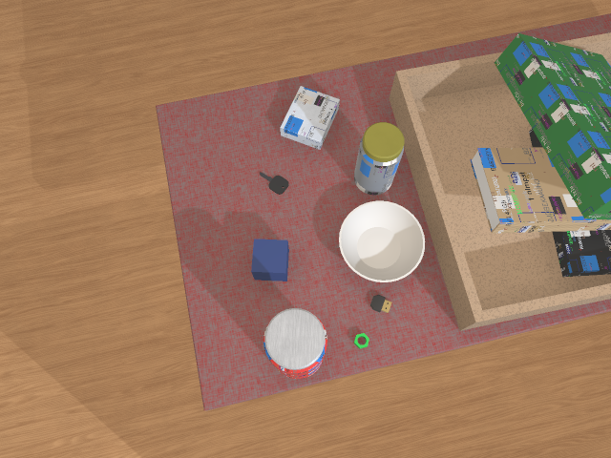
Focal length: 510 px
1. From where this photo was taken, how far away is the box at pixel (309,117)? Answer in a sentence.
In camera coordinates, the box at pixel (309,117) has a depth of 824 mm.
2. Tell me how far into the scene the block at pixel (270,260) sits, measured from the camera. Answer in a sentence.
The estimated depth of the block at pixel (270,260) from the camera is 722 mm.
3. Guess how far the point at (527,342) is from the lens. Tell me briefly.
The depth of the point at (527,342) is 1333 mm.
4. Tell me how far into the scene the key at pixel (276,183) sits, measured from the camera. Answer in a sentence.
From where the picture was taken, the key at pixel (276,183) is about 812 mm away.
5. The point at (451,39) and the jar at pixel (378,157): which one is nearer to the camera? Answer in a sentence.
In the depth comparison of the point at (451,39) and the jar at pixel (378,157), the closer one is the jar at pixel (378,157).
6. what depth is the point at (377,133) at
Answer in a sentence.
In this image, the depth of the point at (377,133) is roughly 701 mm.
7. distance from camera to the point at (459,436)? Answer in a sentence.
In camera coordinates, the point at (459,436) has a depth of 1258 mm.
